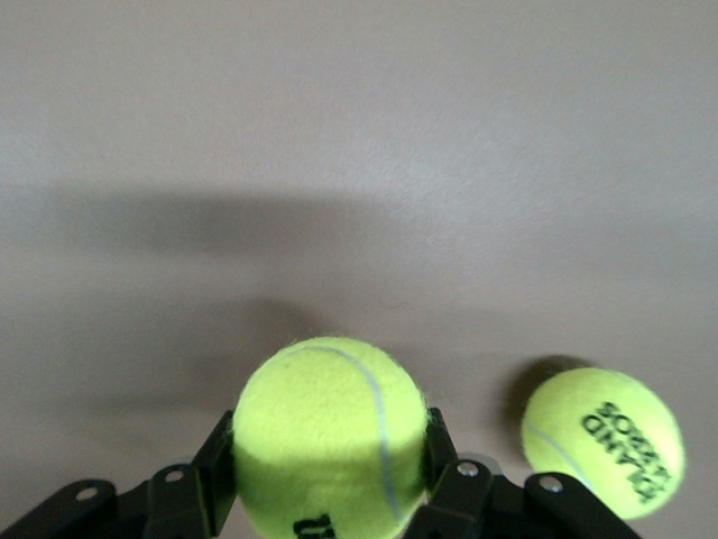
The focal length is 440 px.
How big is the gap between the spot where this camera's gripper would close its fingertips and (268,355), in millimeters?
76

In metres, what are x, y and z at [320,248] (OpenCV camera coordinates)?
(-0.021, -0.011, 0.221)

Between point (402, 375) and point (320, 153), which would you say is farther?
point (320, 153)

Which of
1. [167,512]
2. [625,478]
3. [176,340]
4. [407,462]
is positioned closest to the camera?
[167,512]

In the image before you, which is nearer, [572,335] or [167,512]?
[167,512]

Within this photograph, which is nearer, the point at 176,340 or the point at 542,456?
the point at 542,456

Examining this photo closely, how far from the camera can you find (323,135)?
0.697 ft

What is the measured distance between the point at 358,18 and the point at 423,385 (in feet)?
0.614

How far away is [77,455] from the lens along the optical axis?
0.759 ft

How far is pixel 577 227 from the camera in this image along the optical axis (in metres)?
0.224

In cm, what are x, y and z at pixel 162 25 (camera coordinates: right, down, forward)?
(-9.4, -11.6, 20.2)

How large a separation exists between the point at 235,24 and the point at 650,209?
227 mm

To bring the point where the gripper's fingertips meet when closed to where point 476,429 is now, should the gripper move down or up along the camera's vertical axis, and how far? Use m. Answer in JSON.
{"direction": "down", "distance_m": 0.027}

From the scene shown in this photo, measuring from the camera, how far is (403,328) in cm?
22.8

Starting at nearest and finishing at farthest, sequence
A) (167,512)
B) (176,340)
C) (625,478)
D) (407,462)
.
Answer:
(167,512)
(407,462)
(625,478)
(176,340)

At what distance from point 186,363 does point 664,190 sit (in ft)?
0.868

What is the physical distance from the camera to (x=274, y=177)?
215 mm

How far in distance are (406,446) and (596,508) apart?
0.051m

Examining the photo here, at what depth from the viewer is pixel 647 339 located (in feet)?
0.770

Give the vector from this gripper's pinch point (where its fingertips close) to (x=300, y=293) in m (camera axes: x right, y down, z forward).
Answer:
(-0.021, -0.048, 0.060)

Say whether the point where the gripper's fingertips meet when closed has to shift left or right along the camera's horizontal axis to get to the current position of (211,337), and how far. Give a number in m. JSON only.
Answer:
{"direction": "left", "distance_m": 0.067}

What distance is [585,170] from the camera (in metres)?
0.220

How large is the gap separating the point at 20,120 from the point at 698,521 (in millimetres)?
424

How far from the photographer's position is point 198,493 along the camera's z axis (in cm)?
10.8

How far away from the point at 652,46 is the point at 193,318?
26.7cm

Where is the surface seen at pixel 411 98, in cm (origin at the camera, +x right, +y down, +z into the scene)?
(2.4, -8.5, 21.2)

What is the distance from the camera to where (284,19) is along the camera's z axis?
8.03 inches
